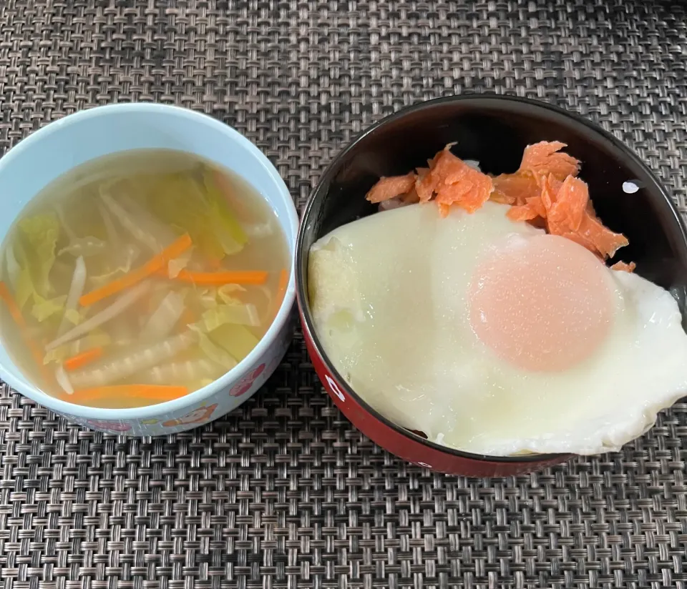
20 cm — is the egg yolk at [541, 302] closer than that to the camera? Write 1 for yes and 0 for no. 0
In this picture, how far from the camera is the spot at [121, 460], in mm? 295 mm
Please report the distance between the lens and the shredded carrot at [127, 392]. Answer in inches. 11.2 in
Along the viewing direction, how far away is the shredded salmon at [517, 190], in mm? 287 mm
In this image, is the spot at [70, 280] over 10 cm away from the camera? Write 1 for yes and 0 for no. 1
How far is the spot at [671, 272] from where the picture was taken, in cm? 26.7 cm
